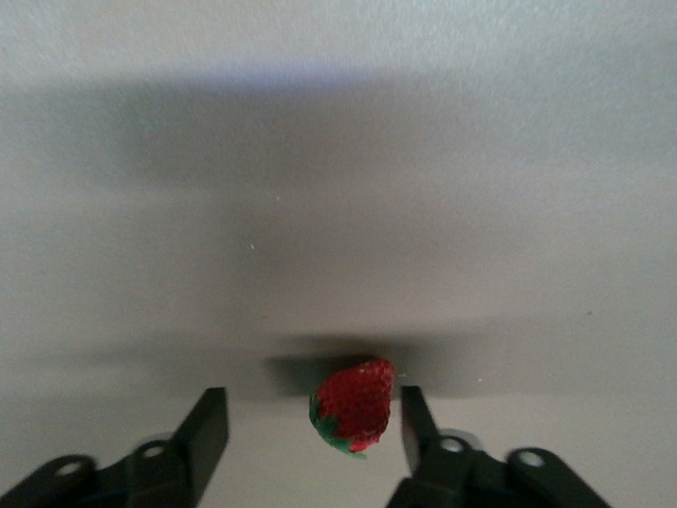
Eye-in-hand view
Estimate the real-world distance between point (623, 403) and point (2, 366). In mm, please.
263 millimeters.
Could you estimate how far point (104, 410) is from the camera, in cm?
18.2 centimeters.
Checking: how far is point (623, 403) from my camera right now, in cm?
16.9 centimeters.
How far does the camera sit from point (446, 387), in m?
0.169 meters.
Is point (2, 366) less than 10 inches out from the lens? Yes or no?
Yes.
